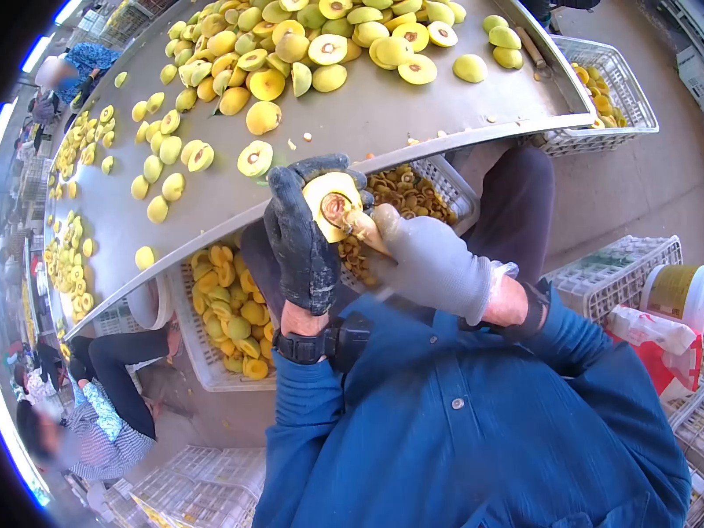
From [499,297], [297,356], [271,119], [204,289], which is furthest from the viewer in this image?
[204,289]

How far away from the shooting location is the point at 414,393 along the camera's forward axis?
25.4 centimetres

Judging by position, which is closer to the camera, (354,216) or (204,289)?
(354,216)

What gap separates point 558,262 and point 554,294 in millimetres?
722

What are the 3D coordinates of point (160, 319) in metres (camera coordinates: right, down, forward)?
(-0.641, 0.174, 0.718)

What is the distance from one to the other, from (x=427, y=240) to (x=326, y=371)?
0.19 meters

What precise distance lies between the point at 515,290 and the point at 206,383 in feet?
2.71

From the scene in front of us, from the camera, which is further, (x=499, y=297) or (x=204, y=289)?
(x=204, y=289)

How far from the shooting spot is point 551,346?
0.689 ft

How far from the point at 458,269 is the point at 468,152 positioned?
0.40 metres

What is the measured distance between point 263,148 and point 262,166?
0.108 feet

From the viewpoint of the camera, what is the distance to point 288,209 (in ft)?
0.67

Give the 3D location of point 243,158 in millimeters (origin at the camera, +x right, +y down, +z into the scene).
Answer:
(-197, -187, 429)

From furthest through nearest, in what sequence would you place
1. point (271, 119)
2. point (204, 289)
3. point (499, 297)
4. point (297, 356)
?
point (204, 289)
point (271, 119)
point (297, 356)
point (499, 297)

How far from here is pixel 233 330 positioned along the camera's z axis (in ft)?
2.18

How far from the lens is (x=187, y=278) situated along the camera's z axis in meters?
0.74

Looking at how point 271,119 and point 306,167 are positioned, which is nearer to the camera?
point 306,167

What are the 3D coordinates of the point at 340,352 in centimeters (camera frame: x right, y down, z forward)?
(-1.4, 9.5, 28.2)

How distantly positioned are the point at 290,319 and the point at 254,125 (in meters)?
0.38

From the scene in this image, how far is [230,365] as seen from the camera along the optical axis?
0.76 m

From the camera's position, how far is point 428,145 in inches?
13.87

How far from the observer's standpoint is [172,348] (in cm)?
92.6

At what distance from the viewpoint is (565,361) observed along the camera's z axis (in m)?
0.21
